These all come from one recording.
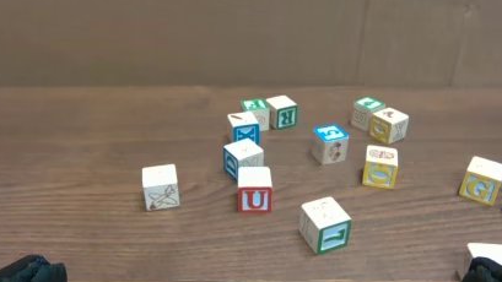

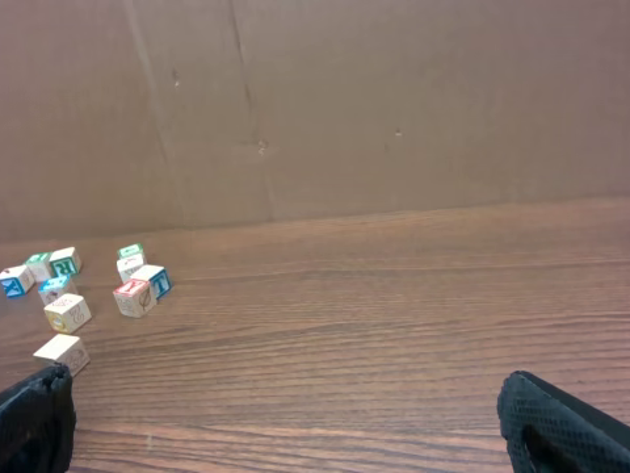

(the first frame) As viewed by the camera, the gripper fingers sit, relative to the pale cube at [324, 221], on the left.
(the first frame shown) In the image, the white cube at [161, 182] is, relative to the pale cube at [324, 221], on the left.
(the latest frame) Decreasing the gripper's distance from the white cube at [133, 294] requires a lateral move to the left.
